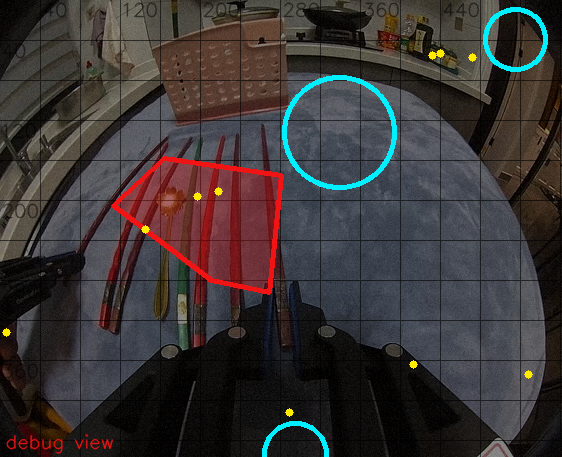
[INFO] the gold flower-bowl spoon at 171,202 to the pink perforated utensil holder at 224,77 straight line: 194 mm
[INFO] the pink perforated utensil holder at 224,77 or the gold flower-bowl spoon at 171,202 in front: The gold flower-bowl spoon
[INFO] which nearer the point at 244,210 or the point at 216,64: The point at 244,210
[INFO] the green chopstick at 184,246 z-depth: 153 mm
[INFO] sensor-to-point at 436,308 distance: 114 mm
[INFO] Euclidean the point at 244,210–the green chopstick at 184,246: 55 mm
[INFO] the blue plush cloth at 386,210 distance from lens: 160 mm
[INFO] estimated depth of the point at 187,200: 181 mm
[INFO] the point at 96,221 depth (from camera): 179 mm
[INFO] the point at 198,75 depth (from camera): 221 mm
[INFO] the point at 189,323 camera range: 124 mm
